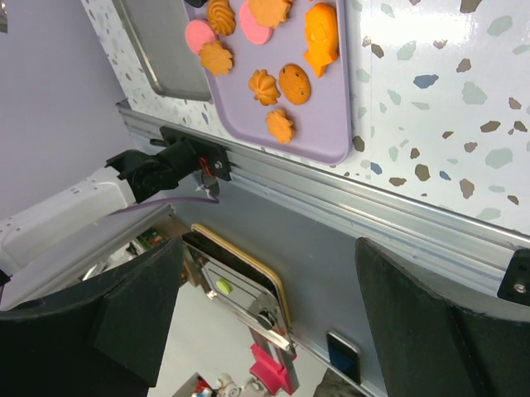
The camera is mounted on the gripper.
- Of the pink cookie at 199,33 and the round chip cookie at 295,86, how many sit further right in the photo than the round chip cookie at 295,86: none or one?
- None
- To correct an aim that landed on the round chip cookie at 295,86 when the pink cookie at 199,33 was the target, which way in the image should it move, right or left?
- Left
